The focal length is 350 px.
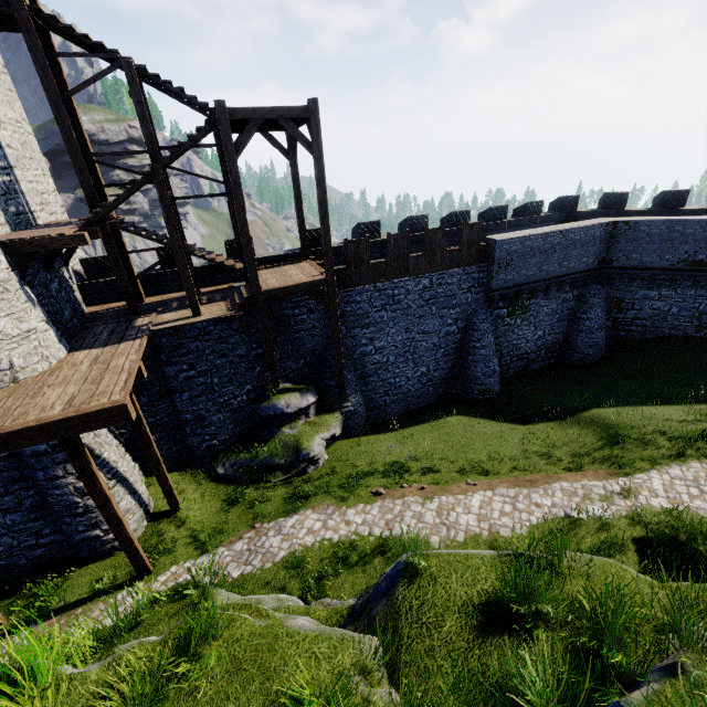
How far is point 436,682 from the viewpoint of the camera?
13.8 feet

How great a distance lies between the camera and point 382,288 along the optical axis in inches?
661

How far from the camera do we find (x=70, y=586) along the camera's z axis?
34.3ft

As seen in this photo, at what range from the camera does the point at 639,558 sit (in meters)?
9.77

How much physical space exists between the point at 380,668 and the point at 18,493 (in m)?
11.4

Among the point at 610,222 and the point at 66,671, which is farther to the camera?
the point at 610,222

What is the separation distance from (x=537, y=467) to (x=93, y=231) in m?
18.0

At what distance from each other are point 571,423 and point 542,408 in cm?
191

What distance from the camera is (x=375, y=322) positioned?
1739 cm

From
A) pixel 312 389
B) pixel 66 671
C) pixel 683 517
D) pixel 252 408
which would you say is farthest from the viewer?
pixel 312 389

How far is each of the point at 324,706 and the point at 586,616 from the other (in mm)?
3562

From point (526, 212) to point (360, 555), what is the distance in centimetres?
2228

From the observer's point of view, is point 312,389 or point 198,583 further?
point 312,389

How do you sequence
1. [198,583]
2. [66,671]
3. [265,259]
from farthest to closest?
1. [265,259]
2. [198,583]
3. [66,671]

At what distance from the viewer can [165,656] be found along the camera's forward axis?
4.38 m

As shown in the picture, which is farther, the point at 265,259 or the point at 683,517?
the point at 265,259

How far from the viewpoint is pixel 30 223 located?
41.2 ft

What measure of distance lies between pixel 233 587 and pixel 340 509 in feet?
12.4

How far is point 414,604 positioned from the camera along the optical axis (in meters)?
5.11

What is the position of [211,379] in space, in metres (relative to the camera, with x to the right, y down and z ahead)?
(-5.66, 1.03, 14.09)

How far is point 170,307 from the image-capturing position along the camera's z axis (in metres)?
14.7

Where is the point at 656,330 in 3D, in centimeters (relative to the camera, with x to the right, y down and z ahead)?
(1868, -140, 2178)

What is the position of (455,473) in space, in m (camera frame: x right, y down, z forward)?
(4.08, 4.79, 14.12)
